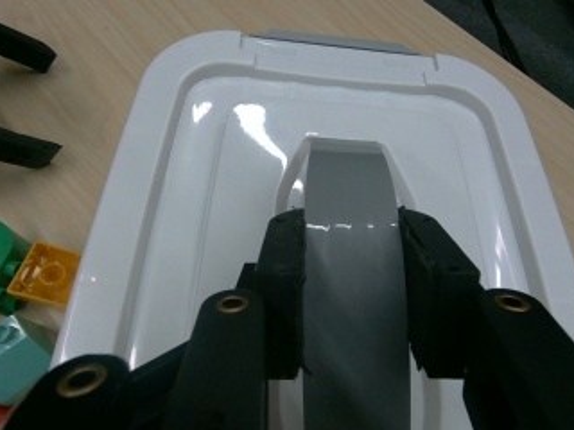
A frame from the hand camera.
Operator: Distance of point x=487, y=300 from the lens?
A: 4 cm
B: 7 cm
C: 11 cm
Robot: B
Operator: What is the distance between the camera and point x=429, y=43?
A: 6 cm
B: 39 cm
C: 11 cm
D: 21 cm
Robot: B
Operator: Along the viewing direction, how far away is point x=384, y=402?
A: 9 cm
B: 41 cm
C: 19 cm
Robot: A
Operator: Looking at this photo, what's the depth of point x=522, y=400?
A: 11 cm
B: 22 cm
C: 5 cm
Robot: C
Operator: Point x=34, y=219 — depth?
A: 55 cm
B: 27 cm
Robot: B
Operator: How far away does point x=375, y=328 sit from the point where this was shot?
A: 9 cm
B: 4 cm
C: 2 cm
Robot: A
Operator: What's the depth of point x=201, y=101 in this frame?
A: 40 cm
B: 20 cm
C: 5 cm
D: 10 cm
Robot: B
